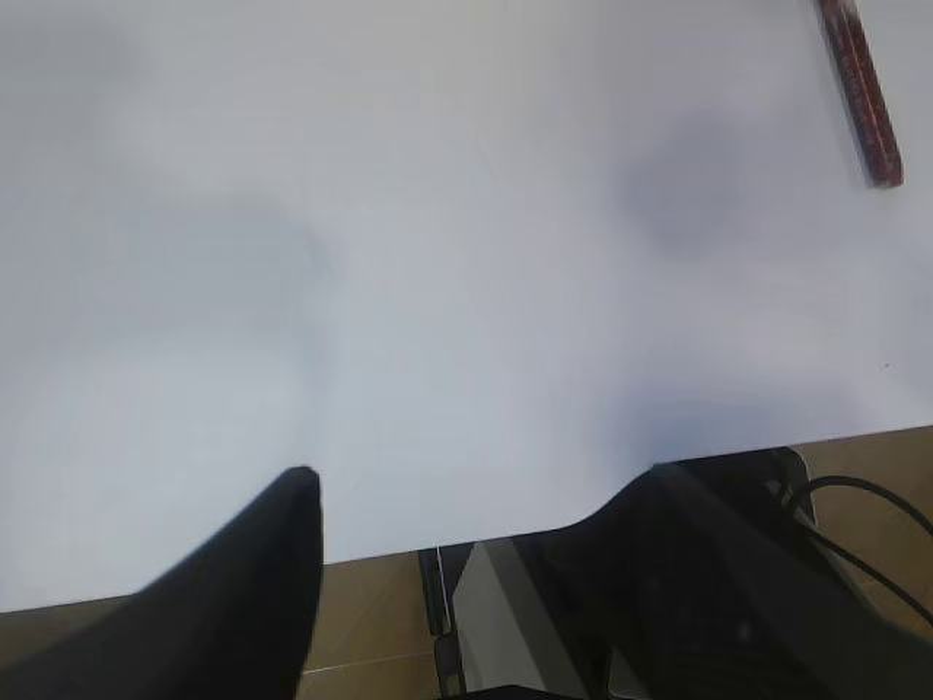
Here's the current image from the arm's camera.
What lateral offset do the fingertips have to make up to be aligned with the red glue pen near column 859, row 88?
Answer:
Right: 0.191 meters
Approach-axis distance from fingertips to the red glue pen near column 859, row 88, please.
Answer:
0.278 meters
